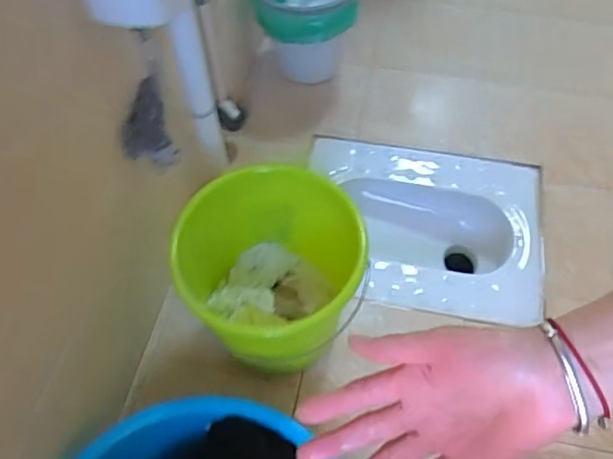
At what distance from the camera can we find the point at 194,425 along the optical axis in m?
0.898

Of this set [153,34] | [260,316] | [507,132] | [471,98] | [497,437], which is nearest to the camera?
[497,437]

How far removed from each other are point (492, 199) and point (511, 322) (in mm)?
305

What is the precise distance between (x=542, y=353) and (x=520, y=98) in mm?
1388

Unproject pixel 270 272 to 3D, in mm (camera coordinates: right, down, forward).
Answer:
(-71, 85, 1109)

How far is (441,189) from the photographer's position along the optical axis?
1348 millimetres

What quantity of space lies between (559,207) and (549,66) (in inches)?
26.54

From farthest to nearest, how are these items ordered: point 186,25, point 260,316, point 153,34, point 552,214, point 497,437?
point 552,214, point 260,316, point 186,25, point 153,34, point 497,437

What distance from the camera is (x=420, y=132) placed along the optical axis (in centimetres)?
164.6

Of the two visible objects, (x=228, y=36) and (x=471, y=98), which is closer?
(x=228, y=36)

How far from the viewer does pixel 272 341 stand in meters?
0.841

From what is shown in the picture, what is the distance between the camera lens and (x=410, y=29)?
162.8 cm

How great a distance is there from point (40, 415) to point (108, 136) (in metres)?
0.432

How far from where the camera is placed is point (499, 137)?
1401mm

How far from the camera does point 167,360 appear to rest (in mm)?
1107

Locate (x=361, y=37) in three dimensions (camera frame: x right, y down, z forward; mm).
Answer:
(154, -539, 1578)

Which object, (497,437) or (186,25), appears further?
(186,25)

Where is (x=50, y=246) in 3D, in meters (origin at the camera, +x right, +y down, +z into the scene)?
(-0.379, 0.026, 0.829)

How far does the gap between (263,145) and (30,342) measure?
73.6 cm

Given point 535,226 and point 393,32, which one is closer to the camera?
point 535,226

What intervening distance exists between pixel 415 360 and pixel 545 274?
3.188 ft

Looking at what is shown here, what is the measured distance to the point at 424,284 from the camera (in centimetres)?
119.7

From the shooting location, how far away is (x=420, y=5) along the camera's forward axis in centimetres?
161.9
